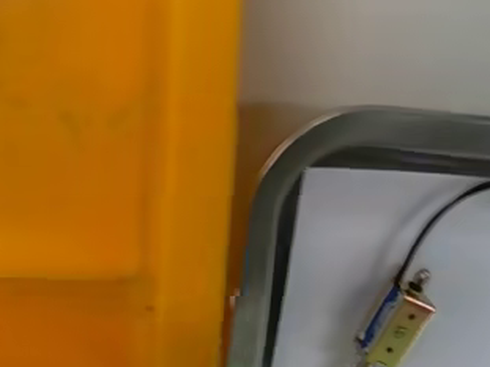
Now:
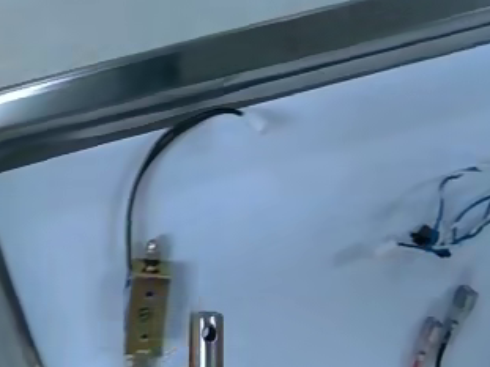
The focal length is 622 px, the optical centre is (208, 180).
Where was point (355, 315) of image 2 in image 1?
out of view
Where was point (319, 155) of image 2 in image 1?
out of view
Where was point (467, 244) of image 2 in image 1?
out of view
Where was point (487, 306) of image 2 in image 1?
out of view
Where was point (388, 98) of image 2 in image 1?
out of view
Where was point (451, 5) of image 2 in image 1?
out of view
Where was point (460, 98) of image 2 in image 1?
out of view
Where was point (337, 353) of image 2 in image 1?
out of view
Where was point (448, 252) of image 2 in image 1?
out of view
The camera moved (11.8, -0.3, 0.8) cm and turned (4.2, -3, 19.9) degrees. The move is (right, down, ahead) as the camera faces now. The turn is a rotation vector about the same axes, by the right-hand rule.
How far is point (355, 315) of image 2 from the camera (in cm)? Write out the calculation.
Same point in image 1: out of view, so can't triangulate
Estimated depth ≈ 23.1 cm
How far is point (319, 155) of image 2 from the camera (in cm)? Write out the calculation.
Same point in image 1: out of view, so can't triangulate
Estimated depth ≈ 21.8 cm
